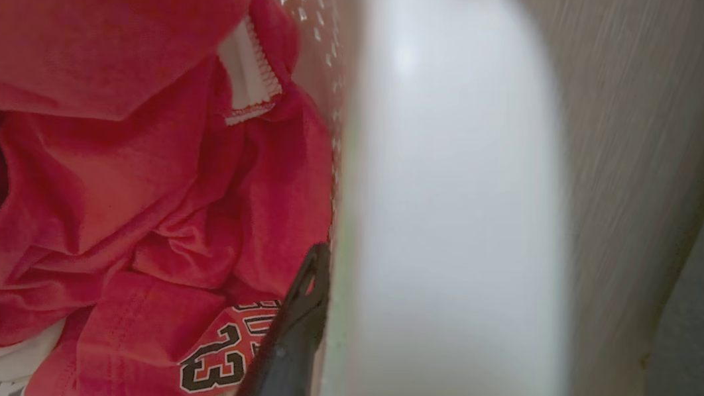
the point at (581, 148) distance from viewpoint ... 0.18 metres.
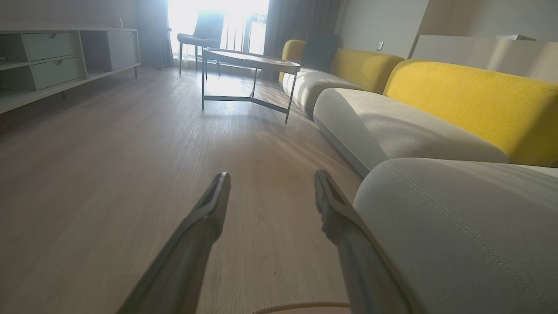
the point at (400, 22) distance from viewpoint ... 2.15 metres.
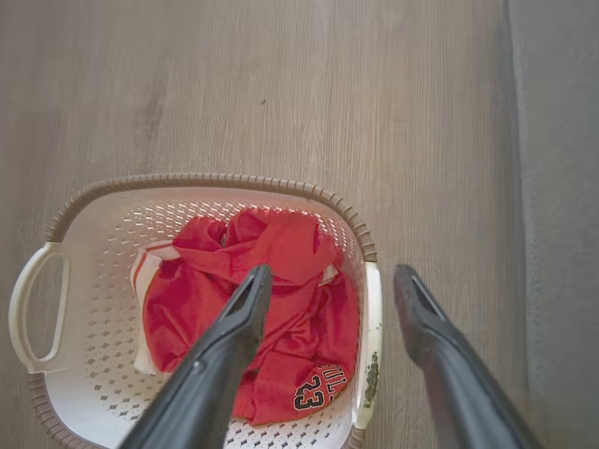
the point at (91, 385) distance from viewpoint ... 0.32 metres.
